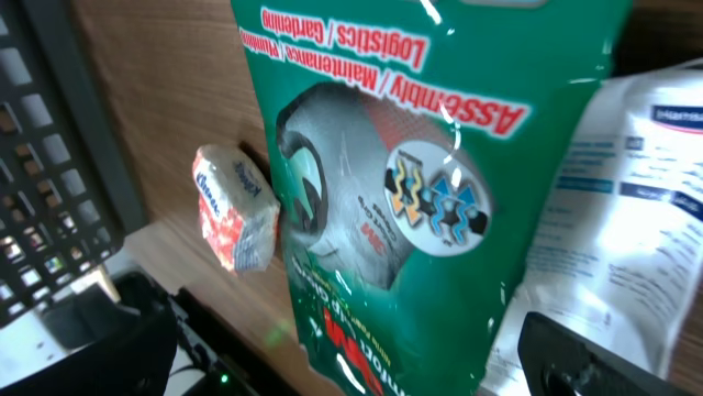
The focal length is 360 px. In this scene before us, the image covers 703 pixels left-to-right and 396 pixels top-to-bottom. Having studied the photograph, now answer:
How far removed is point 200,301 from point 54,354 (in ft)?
10.240

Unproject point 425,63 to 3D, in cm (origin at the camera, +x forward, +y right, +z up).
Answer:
(7.8, 1.7, 2.9)

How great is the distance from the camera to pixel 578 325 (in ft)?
0.309

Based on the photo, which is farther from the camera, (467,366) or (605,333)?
(467,366)

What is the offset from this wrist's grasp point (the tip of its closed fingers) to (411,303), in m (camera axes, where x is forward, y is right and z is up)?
(0.025, 0.021, -0.001)

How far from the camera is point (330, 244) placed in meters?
0.158

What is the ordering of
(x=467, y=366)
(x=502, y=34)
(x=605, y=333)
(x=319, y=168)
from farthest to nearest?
(x=319, y=168) > (x=467, y=366) > (x=605, y=333) > (x=502, y=34)

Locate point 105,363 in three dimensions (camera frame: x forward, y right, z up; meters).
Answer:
(0.068, -0.046, -0.032)

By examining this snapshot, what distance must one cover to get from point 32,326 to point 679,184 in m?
3.513

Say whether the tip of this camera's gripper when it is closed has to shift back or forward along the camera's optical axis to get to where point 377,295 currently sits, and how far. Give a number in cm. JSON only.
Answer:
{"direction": "forward", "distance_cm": 4.2}

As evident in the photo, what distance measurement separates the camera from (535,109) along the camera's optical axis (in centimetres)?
6.7

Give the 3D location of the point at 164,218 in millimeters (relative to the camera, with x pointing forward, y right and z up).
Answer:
(382, -198, -23)

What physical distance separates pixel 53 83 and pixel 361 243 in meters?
0.333

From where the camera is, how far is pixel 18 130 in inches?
11.54

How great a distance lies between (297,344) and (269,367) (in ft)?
0.333

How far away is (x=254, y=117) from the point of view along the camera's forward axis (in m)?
0.196

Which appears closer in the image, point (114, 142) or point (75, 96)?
point (75, 96)

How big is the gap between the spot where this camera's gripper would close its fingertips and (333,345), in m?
0.129

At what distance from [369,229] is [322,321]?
0.113m

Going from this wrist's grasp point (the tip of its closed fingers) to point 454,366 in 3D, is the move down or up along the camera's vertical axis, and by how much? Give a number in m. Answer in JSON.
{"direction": "down", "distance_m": 0.022}

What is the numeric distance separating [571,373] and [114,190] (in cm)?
43.2

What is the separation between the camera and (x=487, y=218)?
8.4 cm

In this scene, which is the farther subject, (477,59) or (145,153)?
(145,153)

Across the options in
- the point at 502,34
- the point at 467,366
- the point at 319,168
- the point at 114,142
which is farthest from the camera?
the point at 114,142

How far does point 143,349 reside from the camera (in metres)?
0.079

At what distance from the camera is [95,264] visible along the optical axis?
15.38 inches

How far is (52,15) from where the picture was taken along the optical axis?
0.956ft
